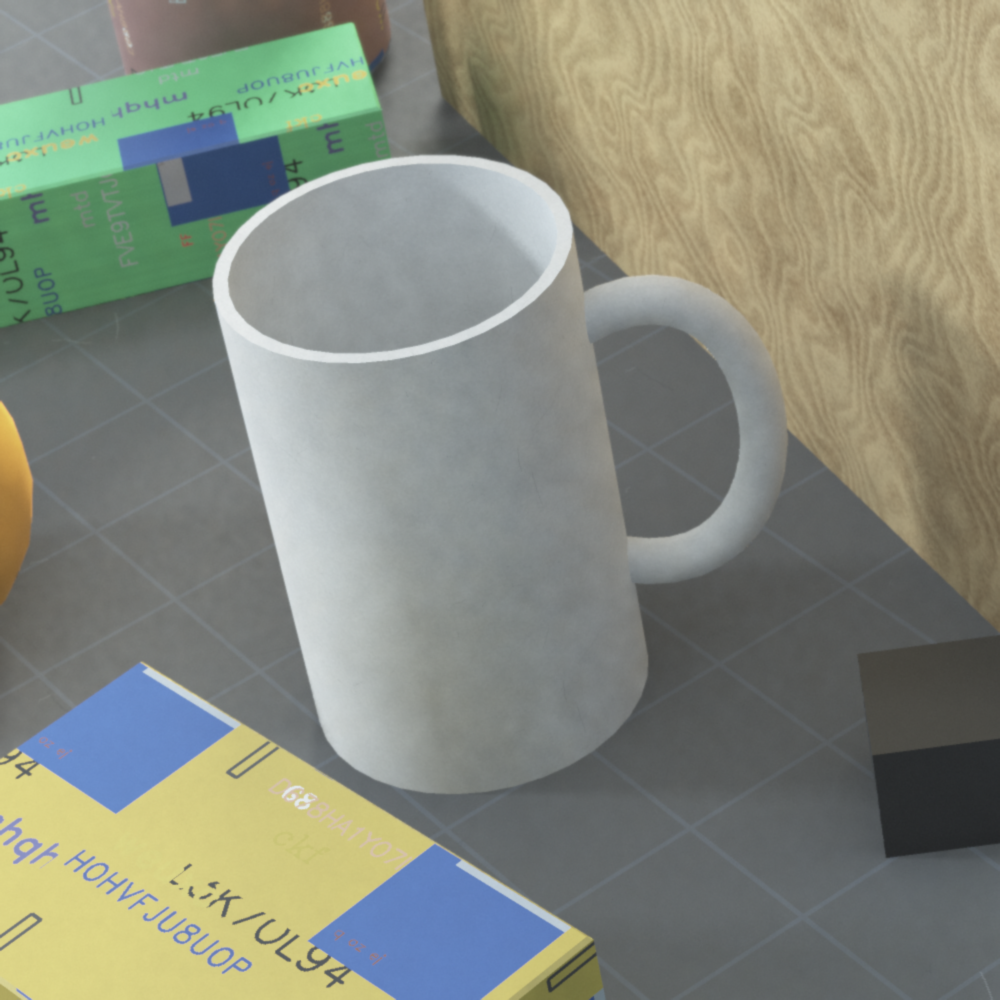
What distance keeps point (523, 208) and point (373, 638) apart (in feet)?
0.30

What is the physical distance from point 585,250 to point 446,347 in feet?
0.74

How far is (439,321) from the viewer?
2.582 feet

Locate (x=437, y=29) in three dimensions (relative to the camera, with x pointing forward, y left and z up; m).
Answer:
(0.982, 0.017, 0.124)

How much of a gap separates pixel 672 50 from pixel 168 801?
23.8cm

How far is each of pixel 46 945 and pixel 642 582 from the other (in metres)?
0.18

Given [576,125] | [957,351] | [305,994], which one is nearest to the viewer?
[305,994]

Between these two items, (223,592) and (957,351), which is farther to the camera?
(223,592)

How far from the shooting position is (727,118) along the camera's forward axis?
0.82m

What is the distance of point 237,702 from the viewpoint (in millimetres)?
811

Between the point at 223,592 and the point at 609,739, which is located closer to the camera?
the point at 609,739

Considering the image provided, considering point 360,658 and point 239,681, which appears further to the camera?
point 239,681

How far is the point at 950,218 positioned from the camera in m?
0.73

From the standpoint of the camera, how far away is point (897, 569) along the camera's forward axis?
812mm

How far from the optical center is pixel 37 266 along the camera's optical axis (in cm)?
93.6

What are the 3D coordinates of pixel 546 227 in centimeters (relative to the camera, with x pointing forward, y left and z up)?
(75.0, -0.9, 5.5)

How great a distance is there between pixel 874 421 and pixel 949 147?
104 millimetres

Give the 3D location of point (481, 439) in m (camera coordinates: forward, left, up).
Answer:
(0.724, 0.004, 0.012)

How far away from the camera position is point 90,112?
0.95m

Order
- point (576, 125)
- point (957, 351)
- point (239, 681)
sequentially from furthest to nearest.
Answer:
point (576, 125) > point (239, 681) > point (957, 351)

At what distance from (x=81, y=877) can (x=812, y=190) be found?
0.23 metres

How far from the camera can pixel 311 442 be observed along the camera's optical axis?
2.385ft

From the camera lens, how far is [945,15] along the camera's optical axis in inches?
27.37
